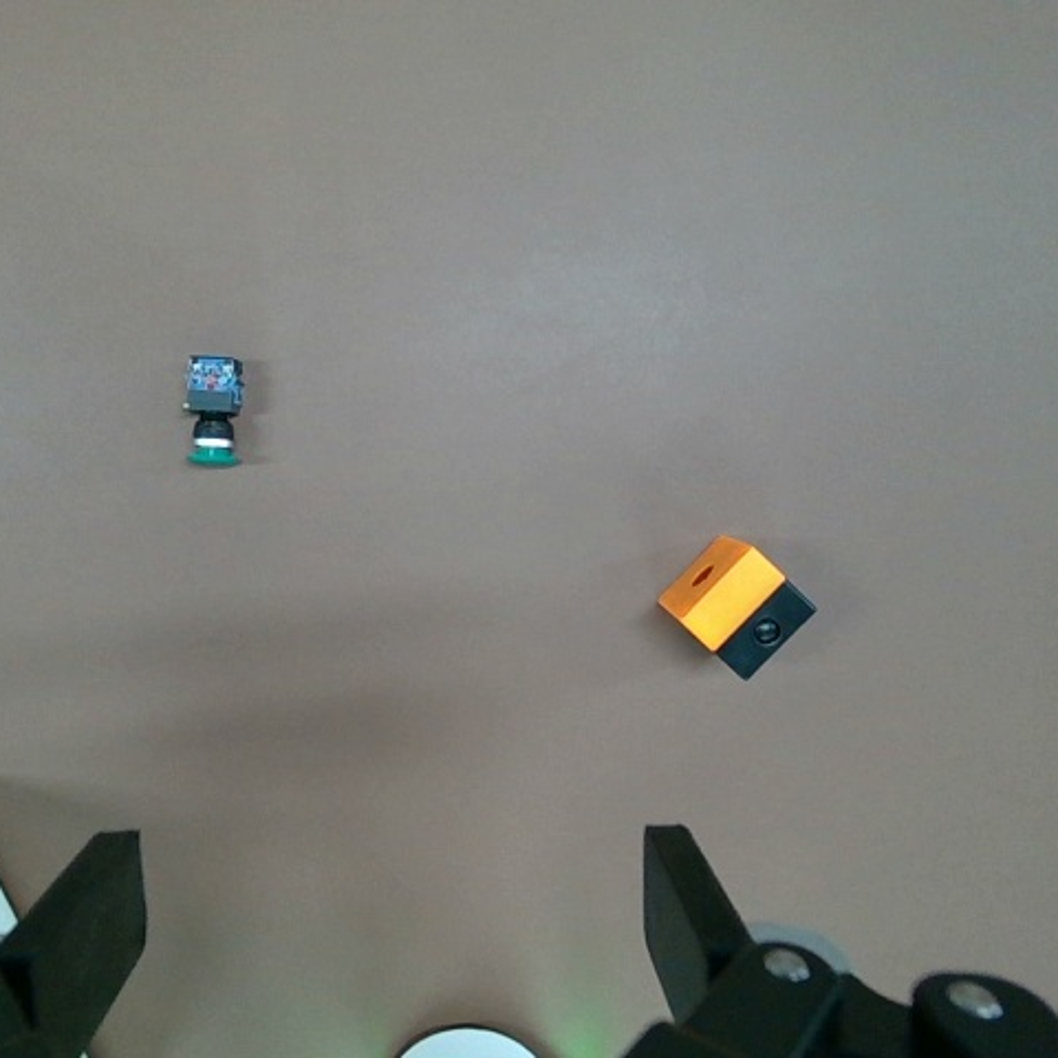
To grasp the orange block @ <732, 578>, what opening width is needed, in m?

0.071 metres wide.

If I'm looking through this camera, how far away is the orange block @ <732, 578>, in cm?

About 58.8 centimetres.

